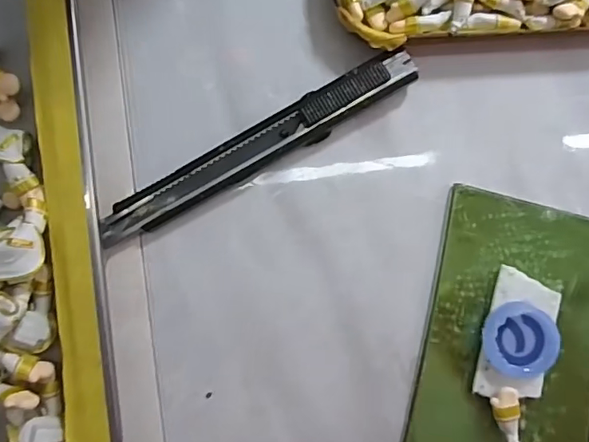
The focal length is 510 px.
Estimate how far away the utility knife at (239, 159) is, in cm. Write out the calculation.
Edge pixels: (101, 239), (412, 60)
Actual span across the view ≈ 13.5 cm
Span in pixels = √((412 - 101)² + (239 - 60)²) = 359 px
Depth = focal length × actual span / span in pixels = 510 × 13.5 / 359 = 19.2 cm
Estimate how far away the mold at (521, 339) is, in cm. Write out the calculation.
Edge pixels: (481, 339), (560, 339)
Actual span across the view ≈ 2.9 cm
Span in pixels = 560 - 481 = 79 px
Depth = focal length × actual span / span in pixels = 510 × 2.9 / 79 = 18.7 cm
